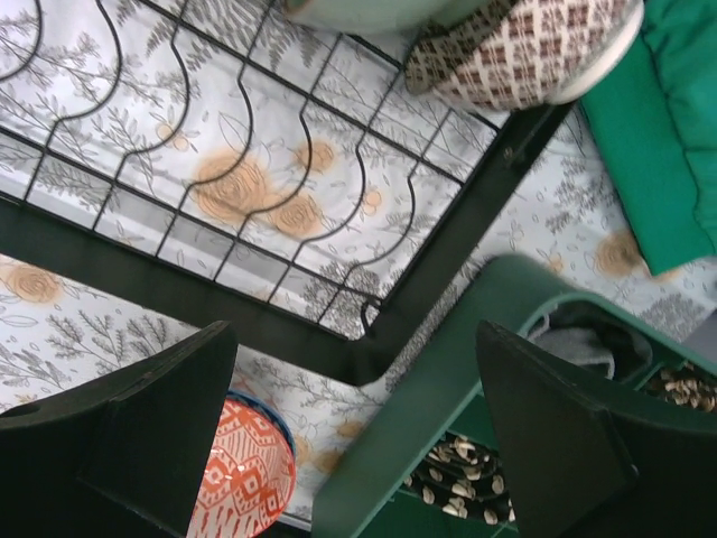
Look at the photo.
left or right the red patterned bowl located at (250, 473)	Left
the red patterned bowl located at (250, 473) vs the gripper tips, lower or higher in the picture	Lower
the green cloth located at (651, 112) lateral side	Right
